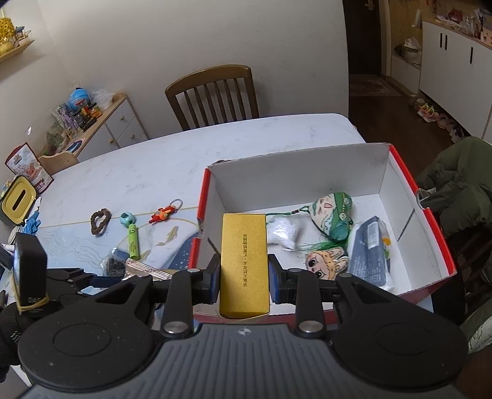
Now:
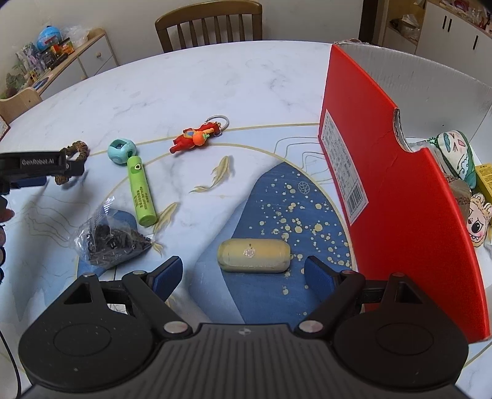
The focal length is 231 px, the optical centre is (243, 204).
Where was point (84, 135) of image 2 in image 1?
[108, 202]
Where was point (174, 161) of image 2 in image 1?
[151, 227]
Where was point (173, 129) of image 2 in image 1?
[155, 207]
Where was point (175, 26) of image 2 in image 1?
[182, 93]
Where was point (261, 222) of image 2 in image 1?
[181, 262]
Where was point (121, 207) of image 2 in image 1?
[124, 250]
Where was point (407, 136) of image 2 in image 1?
[296, 204]
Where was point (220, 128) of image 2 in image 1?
[176, 208]
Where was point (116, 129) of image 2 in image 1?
[127, 203]
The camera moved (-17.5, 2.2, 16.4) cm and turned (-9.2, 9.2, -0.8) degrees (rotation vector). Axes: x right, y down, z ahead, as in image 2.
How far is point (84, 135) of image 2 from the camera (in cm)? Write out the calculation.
Match in image 1: (108, 202)
Lens distortion: too large to triangulate
Depth ≈ 28.3 cm
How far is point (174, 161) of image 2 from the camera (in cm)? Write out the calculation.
Match in image 1: (151, 227)
Lens distortion: too large to triangulate
Depth ≈ 23.0 cm
